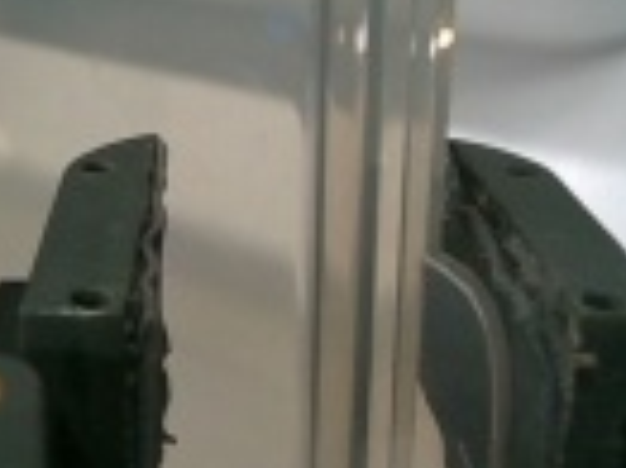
Q1. What is the distance between the point at (117,436) and the point at (136,188), measured point to point in centimeters?
A1. It's about 2.6 centimeters.

Q2. Depth to the point at (590,202), please. [centimeters]
A2. It's about 20.4 centimeters away.

Q3. Depth reading at the point at (547,222) in centimeters?
A3. Approximately 8.8 centimeters.

Q4. How far into the scene is the point at (528,26), counting from the camera in centimeters?
A4. The depth is 22.1 centimeters.

